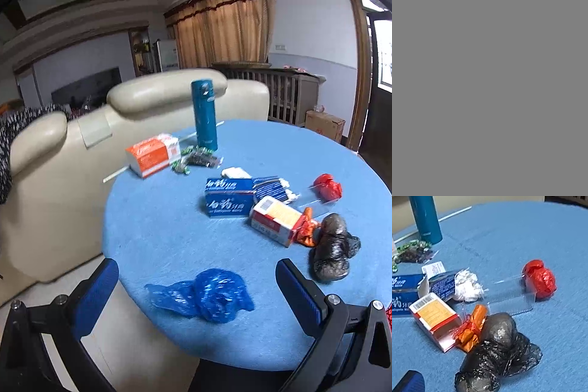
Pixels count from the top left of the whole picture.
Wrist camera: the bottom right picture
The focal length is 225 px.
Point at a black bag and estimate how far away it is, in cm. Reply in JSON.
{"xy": [494, 360], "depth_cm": 24.7}
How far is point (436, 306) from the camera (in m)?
0.312
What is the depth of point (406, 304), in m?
0.352
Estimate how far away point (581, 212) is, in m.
0.684
